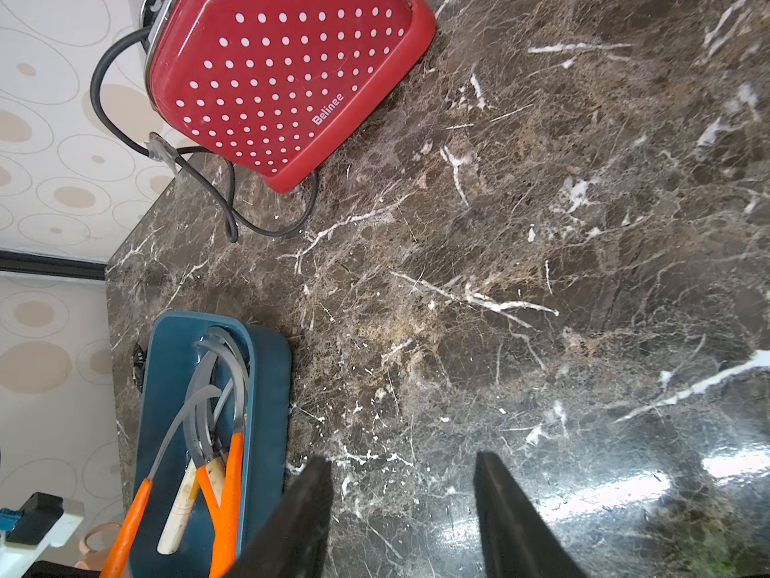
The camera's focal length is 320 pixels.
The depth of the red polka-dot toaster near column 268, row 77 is 31 cm.
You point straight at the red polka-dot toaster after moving 13 cm to the left and 12 cm up.
